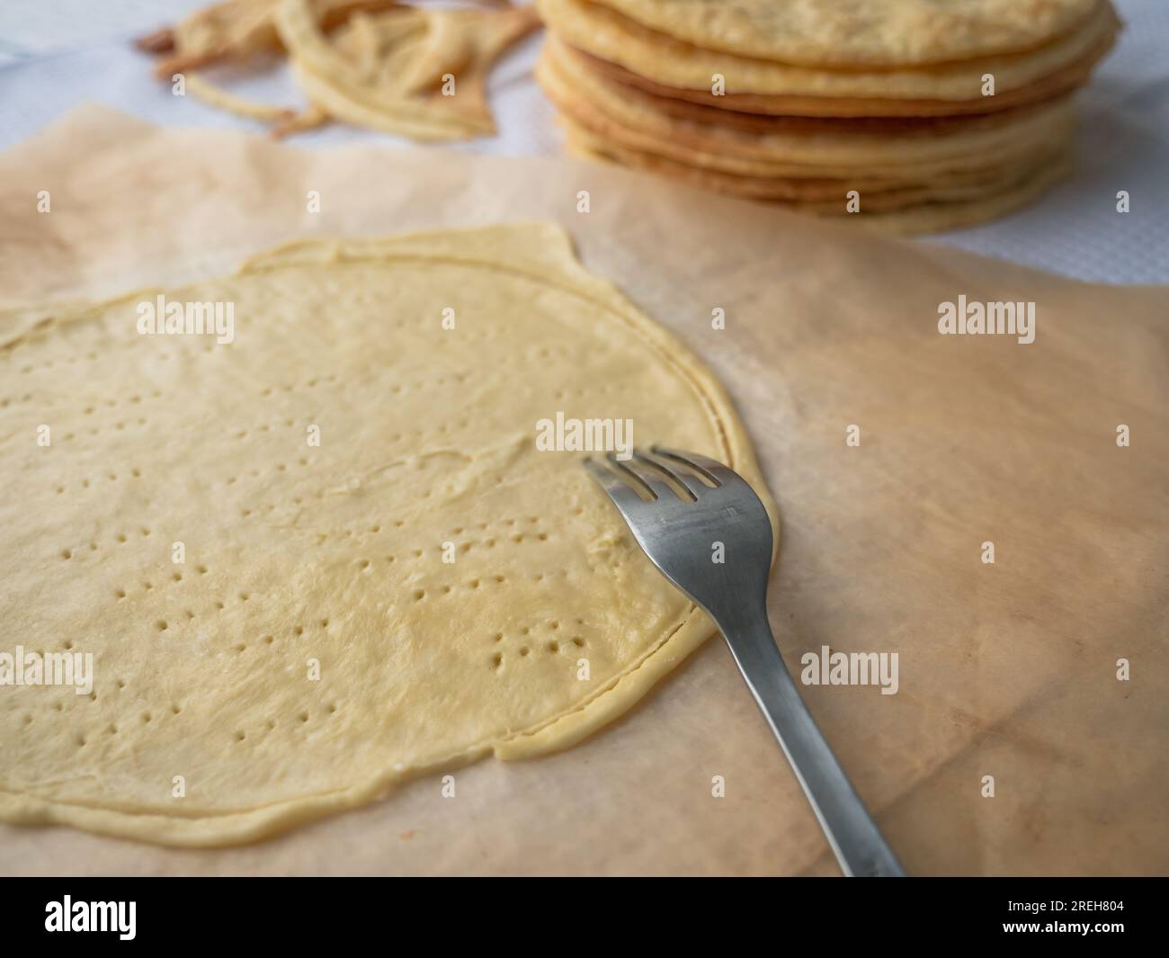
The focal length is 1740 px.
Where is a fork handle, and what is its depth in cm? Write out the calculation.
Location: (807, 750)
Endpoints: (736, 616), (878, 876)
Size in pixels = √((878 − 736)² + (876 − 616)²) = 296 px
Physical size ≈ 4.5 cm
Distance from the camera = focal length × physical size ÷ size in pixels = 1740 × 4.5 ÷ 296 = 26.5 cm
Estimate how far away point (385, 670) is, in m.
0.301
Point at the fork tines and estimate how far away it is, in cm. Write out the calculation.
Location: (654, 472)
Endpoints: (593, 476), (725, 470)
Size in pixels = √((725 − 593)² + (476 − 470)²) = 132 px
Physical size ≈ 2.5 cm
Distance from the camera = focal length × physical size ÷ size in pixels = 1740 × 2.5 ÷ 132 = 33.0 cm
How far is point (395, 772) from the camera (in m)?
0.287
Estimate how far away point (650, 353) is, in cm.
37.3
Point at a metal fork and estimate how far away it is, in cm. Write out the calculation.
Location: (739, 611)
Endpoints: (655, 446), (879, 874)
Size in pixels = √((879 − 655)² + (874 − 446)²) = 483 px
Physical size ≈ 8.4 cm
Distance from the camera = focal length × physical size ÷ size in pixels = 1740 × 8.4 ÷ 483 = 30.3 cm
